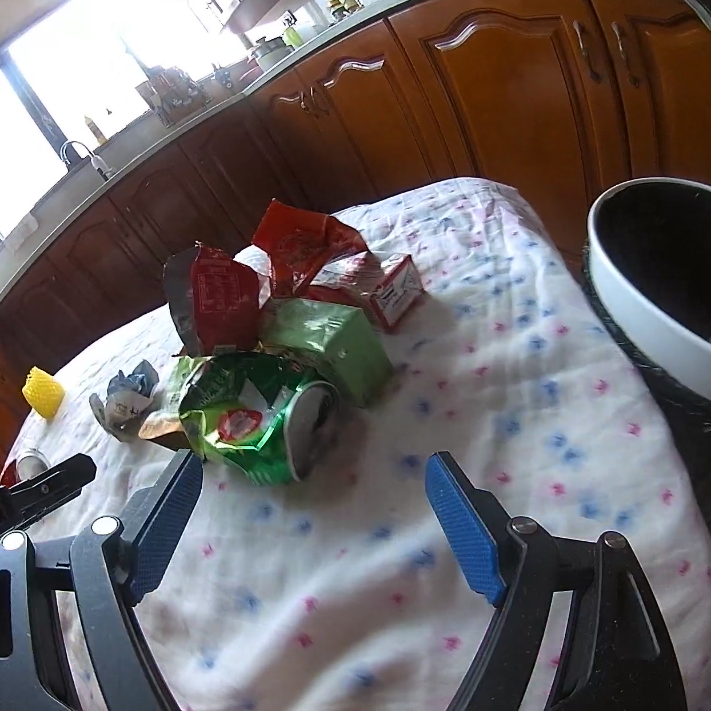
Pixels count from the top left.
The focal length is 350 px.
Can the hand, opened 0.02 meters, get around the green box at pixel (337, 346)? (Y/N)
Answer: N
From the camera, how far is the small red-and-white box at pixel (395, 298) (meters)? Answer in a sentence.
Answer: The small red-and-white box at pixel (395, 298) sits 0.218 meters from the camera.
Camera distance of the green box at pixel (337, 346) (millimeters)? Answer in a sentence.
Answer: The depth of the green box at pixel (337, 346) is 169 millimeters.
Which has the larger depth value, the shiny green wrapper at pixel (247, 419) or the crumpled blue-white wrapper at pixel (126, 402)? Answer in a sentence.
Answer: Of the shiny green wrapper at pixel (247, 419) and the crumpled blue-white wrapper at pixel (126, 402), the more remote from the camera is the crumpled blue-white wrapper.
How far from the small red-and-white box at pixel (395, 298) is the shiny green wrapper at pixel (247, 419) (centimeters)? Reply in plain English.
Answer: Straight-line distance, the shiny green wrapper at pixel (247, 419) to the small red-and-white box at pixel (395, 298): 11.8 centimeters.
